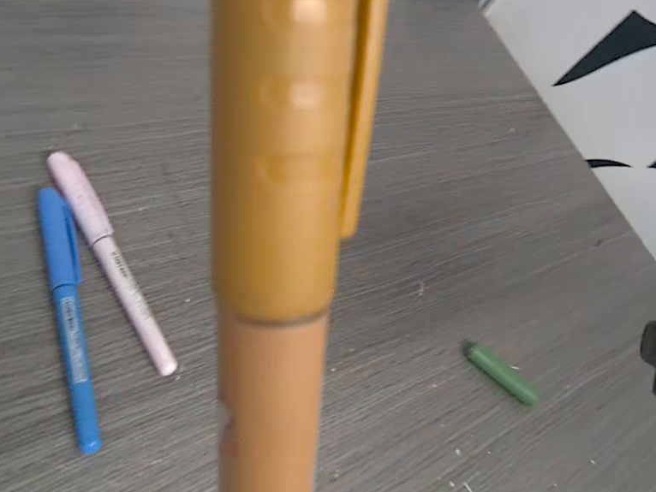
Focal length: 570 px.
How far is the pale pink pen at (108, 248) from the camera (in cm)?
32.3
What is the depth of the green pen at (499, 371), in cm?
41.2
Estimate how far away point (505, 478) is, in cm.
37.9
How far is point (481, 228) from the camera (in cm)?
50.1
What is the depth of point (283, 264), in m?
0.053
